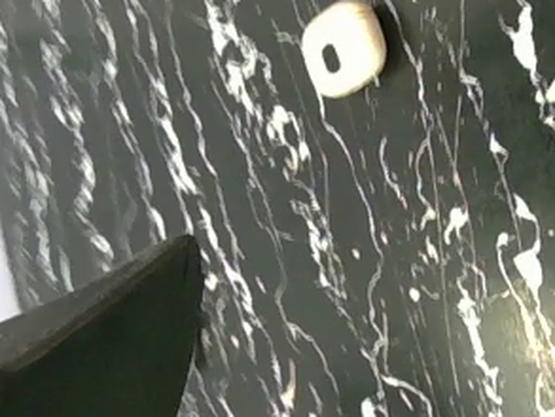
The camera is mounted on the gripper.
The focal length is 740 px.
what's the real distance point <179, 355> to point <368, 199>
11.7 inches
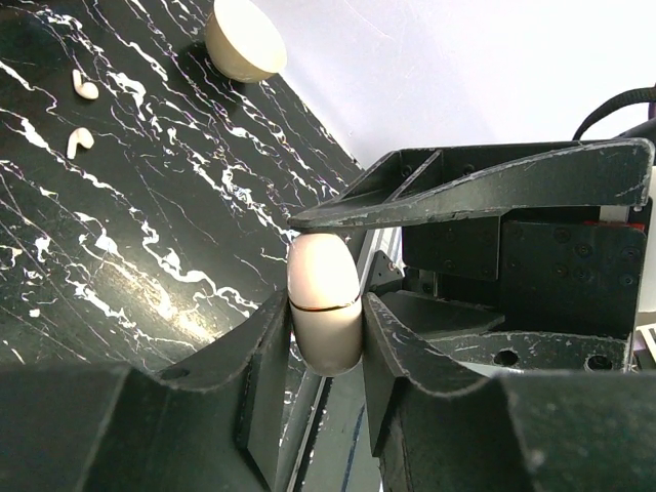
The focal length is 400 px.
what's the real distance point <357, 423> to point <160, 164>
15.1 inches
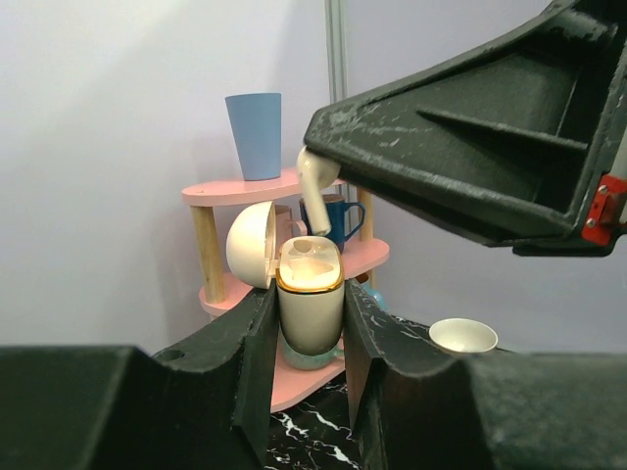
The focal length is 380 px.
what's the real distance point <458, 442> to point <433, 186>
3.3 inches
